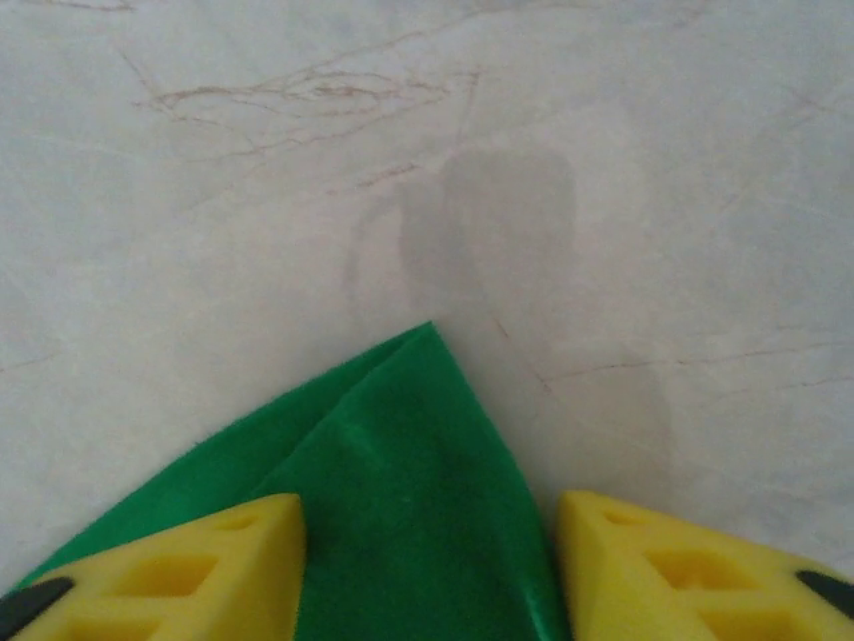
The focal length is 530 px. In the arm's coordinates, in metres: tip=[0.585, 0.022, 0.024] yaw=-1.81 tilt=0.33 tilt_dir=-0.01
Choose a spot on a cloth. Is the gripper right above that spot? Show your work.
Cloth: at (429, 544)
Where the gripper would land: (429, 520)
Error right in the picture ≈ 0.000 m
Error up in the picture ≈ -0.002 m
Picture right, in the arm's axes = (cos(yaw), sin(yaw)) = (cos(-1.81), sin(-1.81)) = (-0.237, -0.972)
Picture up, in the arm's axes = (-sin(yaw), cos(yaw)) = (0.972, -0.237)
Move = error right · picture right + error up · picture up = 0.000 · (-0.237, -0.972) + (-0.002) · (0.972, -0.237) = (-0.002, 0.000) m
New position = tip + move = (0.585, 0.022) + (-0.002, 0.000) = (0.583, 0.022) m
Distance to move = √((-0.002)² + 0.000²) = 0.002 m
Lined up (within 0.02 m)? 0.002 < 0.02, so yes
